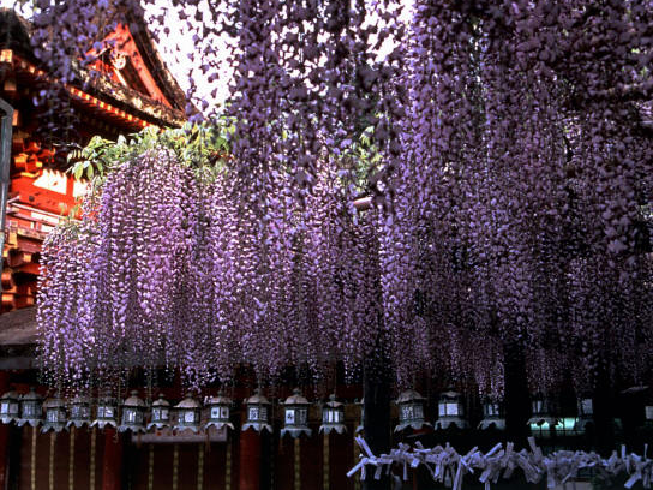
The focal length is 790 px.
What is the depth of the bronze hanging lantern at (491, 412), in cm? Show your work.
Opposite edges: (491, 398), (491, 428)
True span ≈ 31.9 cm
Span in the image = 428 - 398 = 30 px
Depth = focal length × true span / span in the image = 790 × 31.9 / 30 = 840.0 cm
